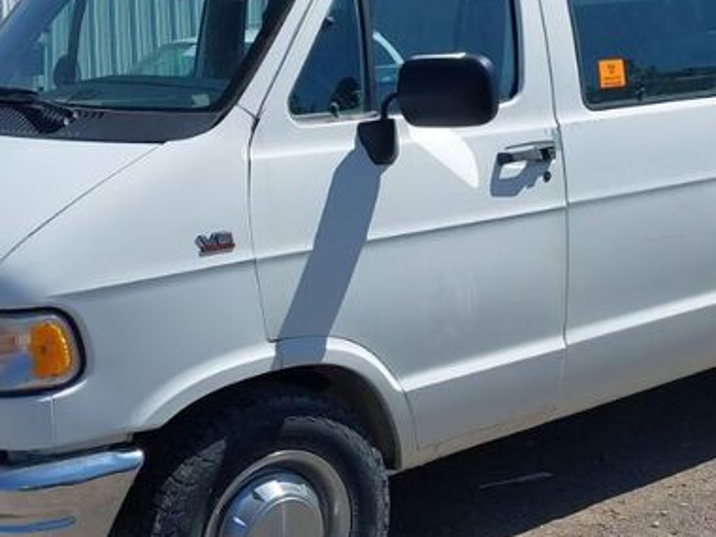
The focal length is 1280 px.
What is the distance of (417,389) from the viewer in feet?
13.0

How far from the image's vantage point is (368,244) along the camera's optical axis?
3.78 meters

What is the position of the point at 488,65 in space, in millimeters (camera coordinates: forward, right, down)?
(3679, 377, -585)

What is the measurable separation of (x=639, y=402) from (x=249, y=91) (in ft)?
10.9

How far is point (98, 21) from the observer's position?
4.37 m

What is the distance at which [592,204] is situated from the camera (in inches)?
172

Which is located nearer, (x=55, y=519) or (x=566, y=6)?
(x=55, y=519)

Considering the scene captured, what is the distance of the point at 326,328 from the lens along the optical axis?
12.1 ft

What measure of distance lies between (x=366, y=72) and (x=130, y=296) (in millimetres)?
1061

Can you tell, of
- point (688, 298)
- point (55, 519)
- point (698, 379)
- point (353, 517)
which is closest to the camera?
point (55, 519)

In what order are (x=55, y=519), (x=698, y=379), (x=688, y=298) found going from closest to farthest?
(x=55, y=519) < (x=688, y=298) < (x=698, y=379)

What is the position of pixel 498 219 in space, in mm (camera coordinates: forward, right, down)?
(4103, 451, -157)

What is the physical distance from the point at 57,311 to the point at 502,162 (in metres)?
1.56

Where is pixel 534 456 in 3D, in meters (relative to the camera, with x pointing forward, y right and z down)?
(5.56, 0.77, 0.82)

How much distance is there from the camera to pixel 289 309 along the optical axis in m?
3.62

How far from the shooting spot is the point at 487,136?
13.3 ft

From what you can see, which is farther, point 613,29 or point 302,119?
point 613,29

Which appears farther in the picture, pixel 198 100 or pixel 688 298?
pixel 688 298

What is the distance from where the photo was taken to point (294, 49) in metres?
3.71

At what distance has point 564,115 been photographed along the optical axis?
4.29 m

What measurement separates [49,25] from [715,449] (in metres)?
3.32

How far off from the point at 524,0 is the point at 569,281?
95cm

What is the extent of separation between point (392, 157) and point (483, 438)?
3.50ft
